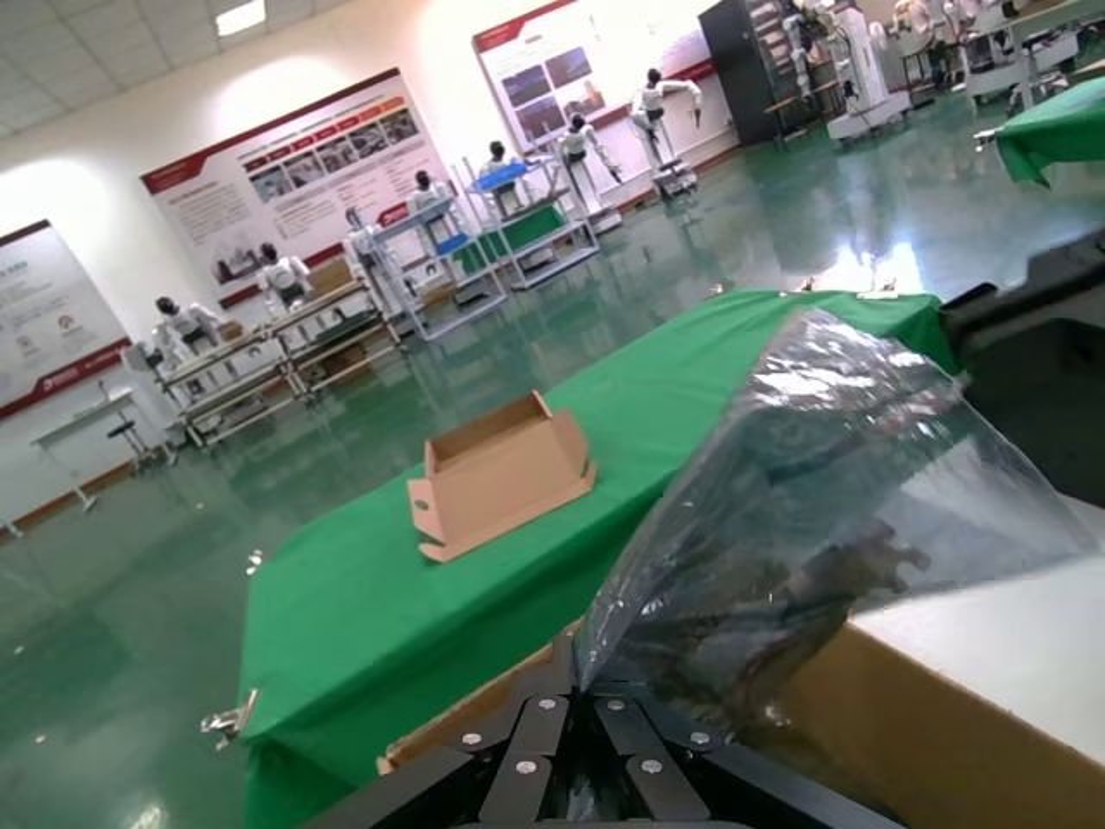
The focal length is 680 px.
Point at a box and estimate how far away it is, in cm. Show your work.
Pixel: (511, 465)
Opposite edges: (413, 513), (580, 431)
Size in pixels = sqrt((580 - 413)**2 + (513 - 431)**2) = 186 px
Physical size ~ 29.4 cm
Depth = focal length * physical size / size in pixels = 680 * 29.4 / 186 = 107.5 cm
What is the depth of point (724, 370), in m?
1.165
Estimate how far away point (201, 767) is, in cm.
212.2
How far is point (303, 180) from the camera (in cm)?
766.0
